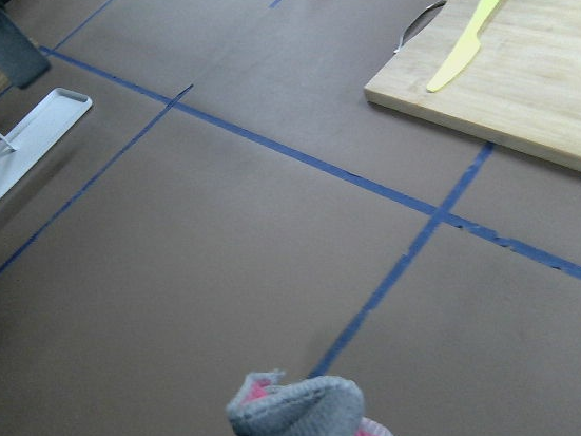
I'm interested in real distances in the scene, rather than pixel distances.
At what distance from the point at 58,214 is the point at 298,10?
0.421 metres

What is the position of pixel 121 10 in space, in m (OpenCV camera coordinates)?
(-0.310, -0.381, 0.893)

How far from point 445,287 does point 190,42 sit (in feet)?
1.802

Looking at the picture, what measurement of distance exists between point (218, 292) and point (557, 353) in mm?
269

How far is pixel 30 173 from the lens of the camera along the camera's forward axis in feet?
2.207

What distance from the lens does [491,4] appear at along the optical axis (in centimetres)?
51.9

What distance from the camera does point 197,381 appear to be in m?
0.397

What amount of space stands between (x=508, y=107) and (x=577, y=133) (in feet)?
0.203

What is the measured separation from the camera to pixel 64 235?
56.5cm

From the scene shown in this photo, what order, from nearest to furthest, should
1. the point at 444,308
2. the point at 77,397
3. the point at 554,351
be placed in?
1. the point at 554,351
2. the point at 444,308
3. the point at 77,397

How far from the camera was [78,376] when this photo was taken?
1.447 feet

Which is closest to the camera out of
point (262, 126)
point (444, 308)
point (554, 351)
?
point (554, 351)

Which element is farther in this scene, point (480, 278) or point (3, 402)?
point (3, 402)

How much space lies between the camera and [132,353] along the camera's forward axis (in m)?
0.436

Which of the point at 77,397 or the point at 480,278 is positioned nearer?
the point at 480,278

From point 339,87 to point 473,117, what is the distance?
0.167m

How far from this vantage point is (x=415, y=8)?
592 millimetres

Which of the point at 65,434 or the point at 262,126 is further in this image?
the point at 262,126

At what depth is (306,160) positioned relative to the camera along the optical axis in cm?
50.4

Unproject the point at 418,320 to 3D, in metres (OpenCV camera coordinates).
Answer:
(0.095, 0.077, 0.367)

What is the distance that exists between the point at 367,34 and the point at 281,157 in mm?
203

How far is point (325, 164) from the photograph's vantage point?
1.617 feet

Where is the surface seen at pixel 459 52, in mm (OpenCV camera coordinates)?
(168, -165, 495)
